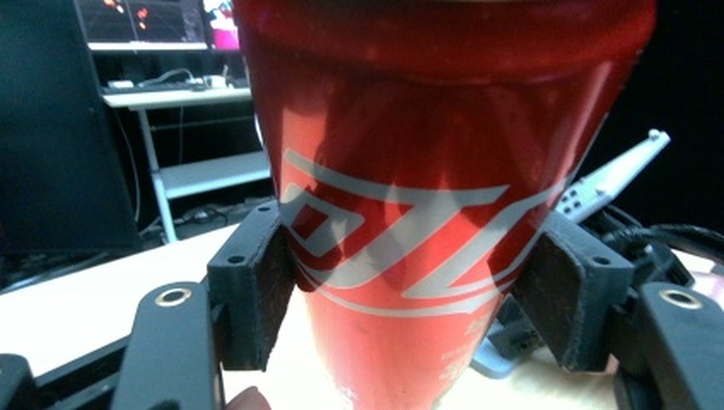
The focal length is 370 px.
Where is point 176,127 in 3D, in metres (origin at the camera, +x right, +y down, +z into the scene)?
(-0.812, -0.342, 1.616)

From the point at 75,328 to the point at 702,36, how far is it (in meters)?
1.02

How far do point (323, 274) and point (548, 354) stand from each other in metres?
0.32

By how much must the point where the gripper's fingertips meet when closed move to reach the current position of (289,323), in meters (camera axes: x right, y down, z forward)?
(-0.080, 0.107, 0.244)

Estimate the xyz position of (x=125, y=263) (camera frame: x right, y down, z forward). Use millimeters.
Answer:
(-293, 73, 456)

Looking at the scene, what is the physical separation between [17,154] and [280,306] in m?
1.63

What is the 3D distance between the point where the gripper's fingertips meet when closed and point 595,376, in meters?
0.29

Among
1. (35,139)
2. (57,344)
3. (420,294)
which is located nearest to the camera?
(420,294)

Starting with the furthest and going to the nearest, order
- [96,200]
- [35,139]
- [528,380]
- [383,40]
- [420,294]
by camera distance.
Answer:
[96,200]
[35,139]
[528,380]
[420,294]
[383,40]

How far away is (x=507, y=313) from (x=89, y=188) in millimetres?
1526

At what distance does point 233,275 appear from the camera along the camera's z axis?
2.73 inches

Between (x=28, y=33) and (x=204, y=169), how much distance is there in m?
0.77

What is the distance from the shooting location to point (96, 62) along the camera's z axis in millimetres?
1412

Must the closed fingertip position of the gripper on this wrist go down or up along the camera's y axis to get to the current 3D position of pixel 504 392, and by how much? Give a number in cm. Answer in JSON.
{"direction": "down", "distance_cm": 13.7}

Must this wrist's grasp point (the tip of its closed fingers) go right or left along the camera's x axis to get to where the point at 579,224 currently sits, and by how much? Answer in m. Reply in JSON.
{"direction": "right", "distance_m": 0.138}

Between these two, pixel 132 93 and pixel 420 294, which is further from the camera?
pixel 132 93

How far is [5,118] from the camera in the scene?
1.18 meters

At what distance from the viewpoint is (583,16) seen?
40 mm

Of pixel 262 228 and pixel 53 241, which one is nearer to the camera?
pixel 262 228

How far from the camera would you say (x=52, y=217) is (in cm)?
135.0

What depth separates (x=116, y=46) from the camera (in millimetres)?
1397

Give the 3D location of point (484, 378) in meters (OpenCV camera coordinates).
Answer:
(0.098, 0.139, 0.297)

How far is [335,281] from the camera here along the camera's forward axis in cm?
6.9

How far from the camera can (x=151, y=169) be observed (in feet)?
5.13

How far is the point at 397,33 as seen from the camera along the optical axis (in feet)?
0.13

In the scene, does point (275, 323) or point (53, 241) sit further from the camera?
point (53, 241)

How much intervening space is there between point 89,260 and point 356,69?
71.74 inches
